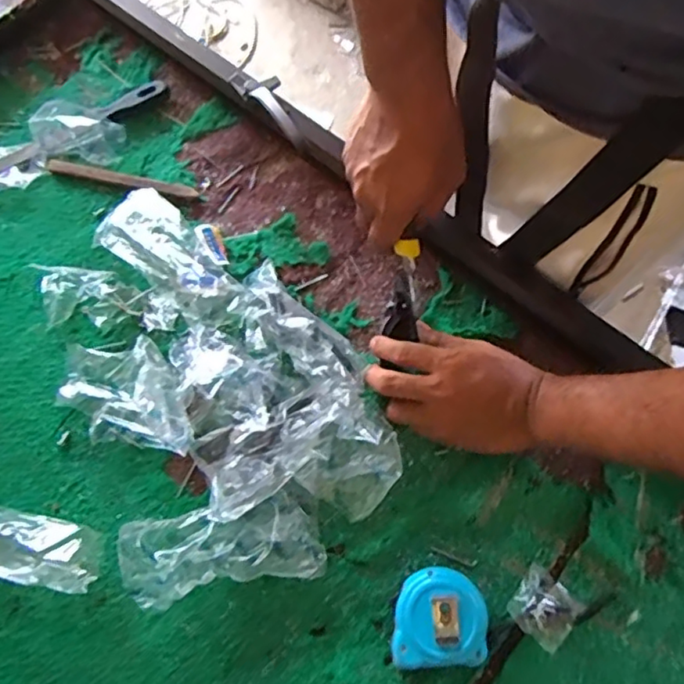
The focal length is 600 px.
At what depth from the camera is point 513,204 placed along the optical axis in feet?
1.709

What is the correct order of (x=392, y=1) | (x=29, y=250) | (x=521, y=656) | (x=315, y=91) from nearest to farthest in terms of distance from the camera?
1. (x=392, y=1)
2. (x=521, y=656)
3. (x=29, y=250)
4. (x=315, y=91)

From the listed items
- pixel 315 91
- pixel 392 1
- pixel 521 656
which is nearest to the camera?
pixel 392 1

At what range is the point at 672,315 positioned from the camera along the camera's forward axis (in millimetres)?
1256

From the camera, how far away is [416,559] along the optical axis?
1.574 ft

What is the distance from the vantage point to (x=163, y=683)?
0.457 metres

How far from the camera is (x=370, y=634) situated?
46.4 cm

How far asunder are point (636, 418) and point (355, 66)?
4.464 ft

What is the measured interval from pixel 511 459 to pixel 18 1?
697mm

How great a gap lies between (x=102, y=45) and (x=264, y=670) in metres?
0.655

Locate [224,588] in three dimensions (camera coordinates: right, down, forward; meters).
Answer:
(-0.094, 0.196, 0.480)

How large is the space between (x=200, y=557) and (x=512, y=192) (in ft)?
1.284

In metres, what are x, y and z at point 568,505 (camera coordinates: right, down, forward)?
(0.186, 0.134, 0.494)

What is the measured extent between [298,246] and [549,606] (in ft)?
1.231

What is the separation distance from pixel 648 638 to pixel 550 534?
101mm

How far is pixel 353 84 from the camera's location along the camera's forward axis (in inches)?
58.96

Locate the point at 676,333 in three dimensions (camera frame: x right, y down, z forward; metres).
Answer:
(0.689, -0.019, 1.243)

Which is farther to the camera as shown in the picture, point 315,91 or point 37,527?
point 315,91

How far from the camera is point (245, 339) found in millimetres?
553

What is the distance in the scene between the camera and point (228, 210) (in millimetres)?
603

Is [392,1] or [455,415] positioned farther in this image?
[455,415]

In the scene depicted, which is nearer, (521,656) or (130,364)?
(521,656)

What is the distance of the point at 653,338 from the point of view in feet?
4.086
